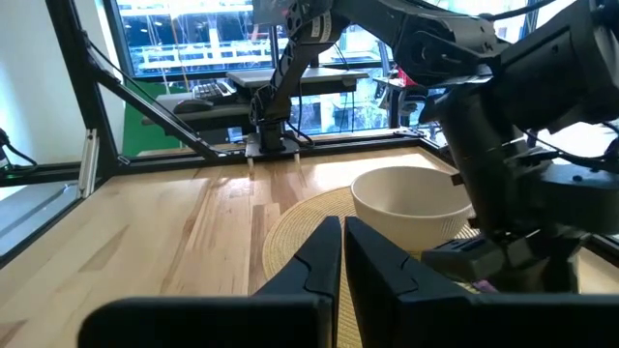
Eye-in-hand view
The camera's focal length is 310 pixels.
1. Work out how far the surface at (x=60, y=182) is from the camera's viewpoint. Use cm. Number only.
67.1
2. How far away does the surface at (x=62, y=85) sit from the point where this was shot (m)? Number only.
2.853
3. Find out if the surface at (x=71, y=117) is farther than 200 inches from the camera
No.
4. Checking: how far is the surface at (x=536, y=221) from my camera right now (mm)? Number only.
229
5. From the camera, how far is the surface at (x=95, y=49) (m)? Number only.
0.620
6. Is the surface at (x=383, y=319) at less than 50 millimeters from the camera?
No.
